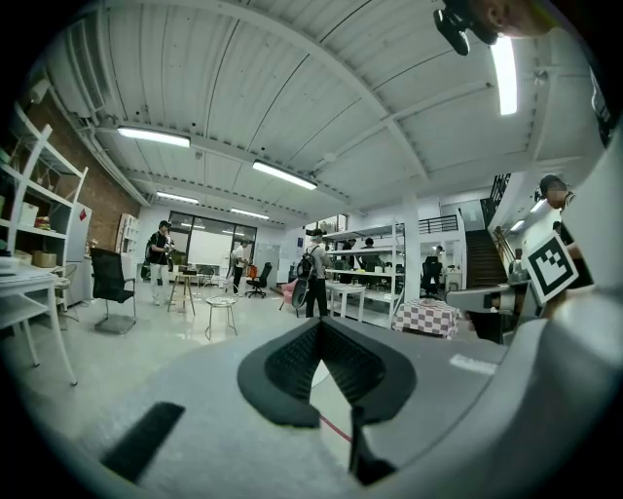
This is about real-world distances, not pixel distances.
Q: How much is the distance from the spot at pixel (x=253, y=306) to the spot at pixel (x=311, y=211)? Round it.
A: Approximately 4.7 m
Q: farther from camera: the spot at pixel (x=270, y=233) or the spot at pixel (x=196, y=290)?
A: The spot at pixel (x=270, y=233)
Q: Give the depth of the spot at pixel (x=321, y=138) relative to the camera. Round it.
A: Approximately 2.7 m
